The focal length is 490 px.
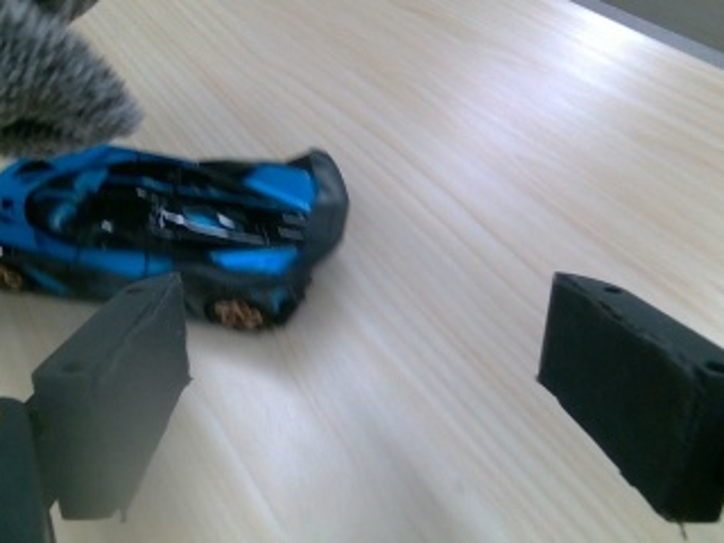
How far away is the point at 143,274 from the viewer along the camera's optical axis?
0.16 metres

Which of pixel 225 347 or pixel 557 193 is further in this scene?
pixel 557 193

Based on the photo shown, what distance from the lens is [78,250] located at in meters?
0.16

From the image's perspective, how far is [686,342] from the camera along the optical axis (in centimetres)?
7.4

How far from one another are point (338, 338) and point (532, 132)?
0.17 metres

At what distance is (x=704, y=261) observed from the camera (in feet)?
0.73

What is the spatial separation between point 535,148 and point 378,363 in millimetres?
153

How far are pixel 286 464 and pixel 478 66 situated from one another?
0.852ft

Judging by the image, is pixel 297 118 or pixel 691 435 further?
pixel 297 118

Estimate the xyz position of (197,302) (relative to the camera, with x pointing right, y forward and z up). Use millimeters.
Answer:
(-57, 167, -11)

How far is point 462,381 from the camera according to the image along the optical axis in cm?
17.4

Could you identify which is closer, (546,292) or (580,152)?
(546,292)

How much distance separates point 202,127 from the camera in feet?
0.81

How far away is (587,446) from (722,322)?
0.09 m

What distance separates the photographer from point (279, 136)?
0.25 metres

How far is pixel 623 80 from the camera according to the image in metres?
0.31

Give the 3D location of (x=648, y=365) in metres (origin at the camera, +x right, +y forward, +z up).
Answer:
(0.041, 0.075, -0.014)

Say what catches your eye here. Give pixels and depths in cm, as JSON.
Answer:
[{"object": "car", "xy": [159, 231], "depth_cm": 16.4}]
